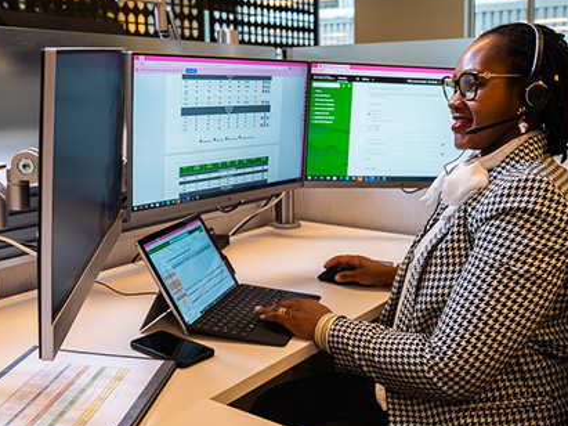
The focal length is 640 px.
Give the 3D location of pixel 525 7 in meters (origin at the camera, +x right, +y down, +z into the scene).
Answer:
(2.64, -2.24, 6.76)

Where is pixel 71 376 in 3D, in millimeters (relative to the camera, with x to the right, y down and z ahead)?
(-318, 245, 976)

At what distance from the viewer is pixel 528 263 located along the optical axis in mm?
918

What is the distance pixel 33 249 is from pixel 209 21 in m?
5.03

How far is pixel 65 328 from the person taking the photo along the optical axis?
80cm

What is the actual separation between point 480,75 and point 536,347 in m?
0.49

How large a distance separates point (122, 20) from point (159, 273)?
470 cm

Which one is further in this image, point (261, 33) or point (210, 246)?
point (261, 33)

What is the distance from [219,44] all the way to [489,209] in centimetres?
128

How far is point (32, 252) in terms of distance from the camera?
1.31 m

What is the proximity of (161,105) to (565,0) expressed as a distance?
6502mm

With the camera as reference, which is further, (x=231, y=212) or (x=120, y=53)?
(x=231, y=212)

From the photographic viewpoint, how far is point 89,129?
90 centimetres

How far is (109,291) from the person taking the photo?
146 cm

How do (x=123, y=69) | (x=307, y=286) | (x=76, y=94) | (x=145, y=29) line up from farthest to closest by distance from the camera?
1. (x=145, y=29)
2. (x=307, y=286)
3. (x=123, y=69)
4. (x=76, y=94)

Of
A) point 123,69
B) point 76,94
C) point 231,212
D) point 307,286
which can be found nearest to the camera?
point 76,94

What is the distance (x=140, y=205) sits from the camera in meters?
1.30

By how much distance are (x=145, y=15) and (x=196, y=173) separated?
456cm

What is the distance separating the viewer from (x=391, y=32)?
7.37 meters

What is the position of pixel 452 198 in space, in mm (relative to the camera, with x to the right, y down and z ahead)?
(295, -25, 1099)

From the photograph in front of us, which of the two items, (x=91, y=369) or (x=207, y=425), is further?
(x=91, y=369)

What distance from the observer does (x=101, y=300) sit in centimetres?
139

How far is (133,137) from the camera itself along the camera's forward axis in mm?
1251
